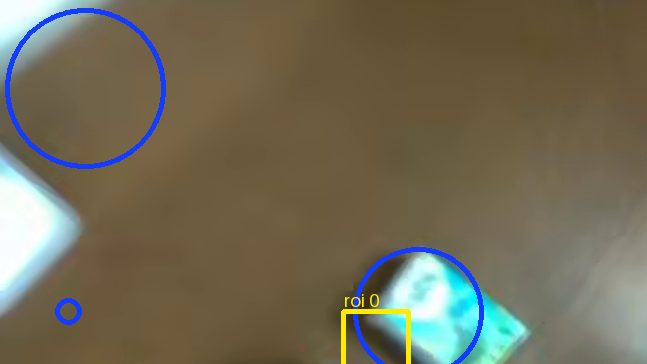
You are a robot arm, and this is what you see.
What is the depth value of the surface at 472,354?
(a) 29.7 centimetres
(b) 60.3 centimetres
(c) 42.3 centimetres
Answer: a
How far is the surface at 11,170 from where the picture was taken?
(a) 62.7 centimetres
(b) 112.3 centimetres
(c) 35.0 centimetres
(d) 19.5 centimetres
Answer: c
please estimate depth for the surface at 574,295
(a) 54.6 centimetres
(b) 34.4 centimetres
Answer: b
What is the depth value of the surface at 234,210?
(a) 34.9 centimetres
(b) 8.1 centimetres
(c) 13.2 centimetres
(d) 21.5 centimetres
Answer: a
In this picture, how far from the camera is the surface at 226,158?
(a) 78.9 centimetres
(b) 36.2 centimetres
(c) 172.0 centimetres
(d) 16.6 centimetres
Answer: b
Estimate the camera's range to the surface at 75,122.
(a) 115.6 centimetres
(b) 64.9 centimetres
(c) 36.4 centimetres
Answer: c
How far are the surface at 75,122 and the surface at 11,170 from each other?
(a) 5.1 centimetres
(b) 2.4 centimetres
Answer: a
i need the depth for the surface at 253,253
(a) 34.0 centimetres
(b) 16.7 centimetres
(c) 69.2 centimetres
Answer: a
